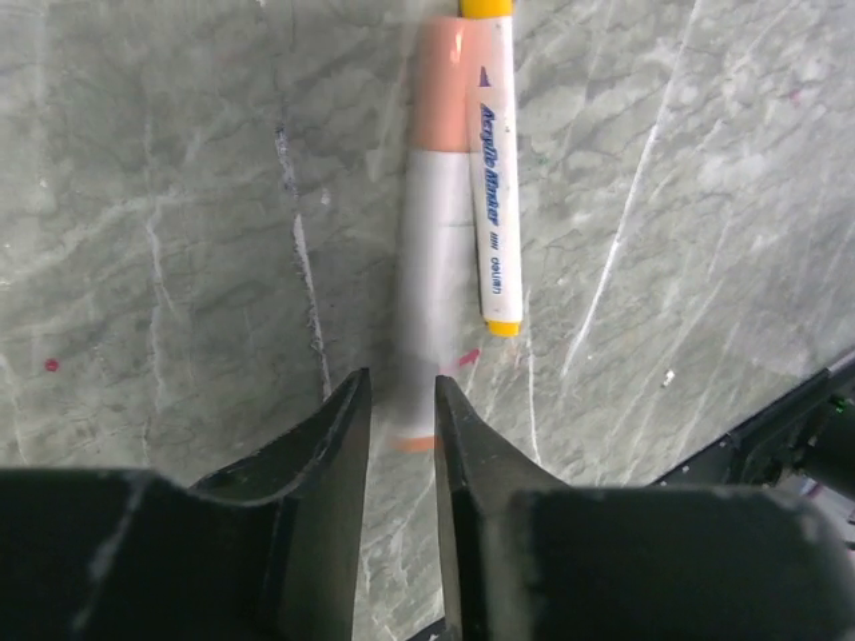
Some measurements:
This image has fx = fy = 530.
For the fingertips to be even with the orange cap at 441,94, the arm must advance 2.0 inches.
